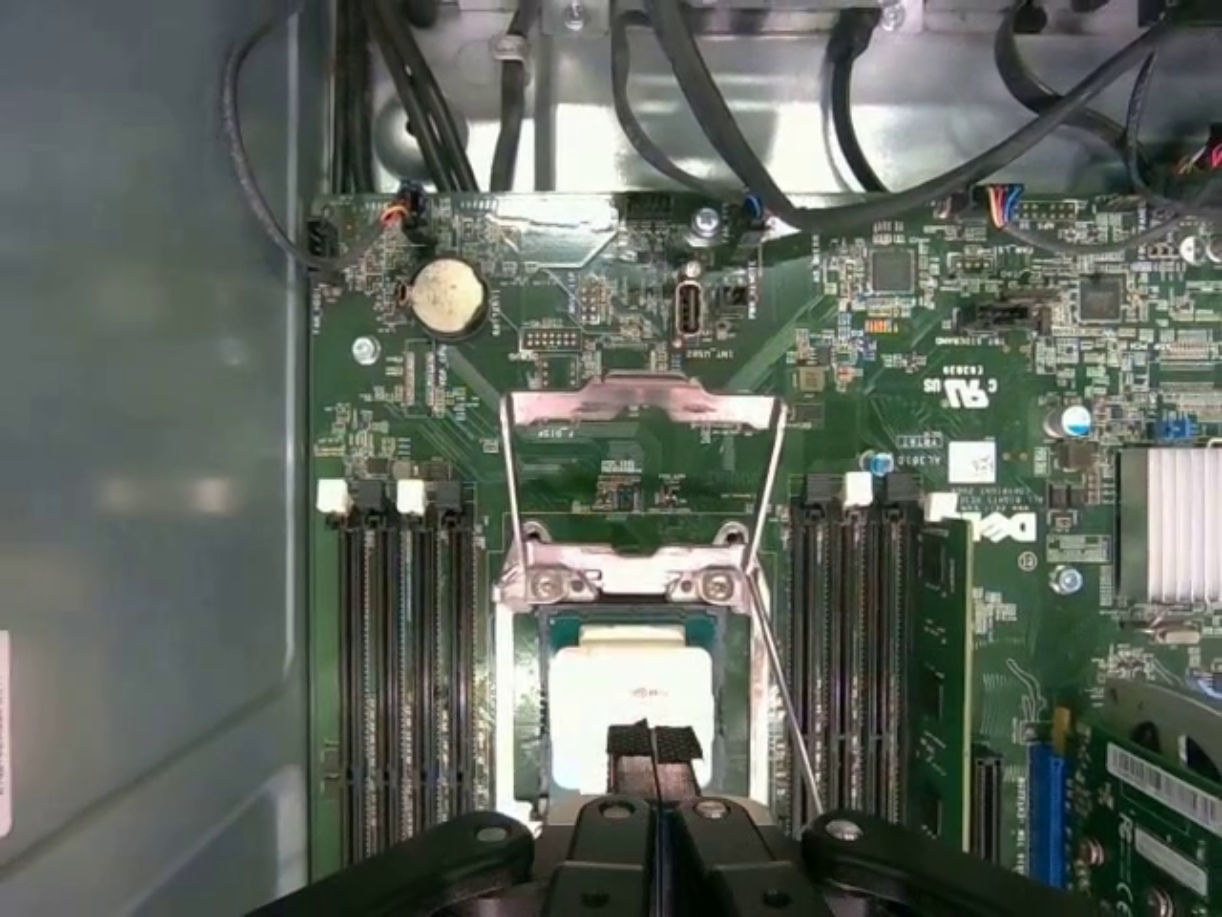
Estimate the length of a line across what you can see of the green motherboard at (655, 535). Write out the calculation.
Real span ≈ 22.9 cm
Edges: (311, 531), (1119, 542)
Span in pixels = √((1119 − 311)² + (542 − 531)²) = 808 px
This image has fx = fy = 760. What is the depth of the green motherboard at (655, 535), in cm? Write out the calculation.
Depth = focal length × real span / span in pixels = 760 × 22.9 / 808 = 21.5 cm
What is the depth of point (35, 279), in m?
0.118
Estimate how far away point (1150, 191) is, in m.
0.201
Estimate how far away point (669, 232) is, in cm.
21.3
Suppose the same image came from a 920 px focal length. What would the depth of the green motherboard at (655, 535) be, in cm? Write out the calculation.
Depth = focal length × real span / span in pixels = 920 × 22.9 / 808 = 26.1 cm
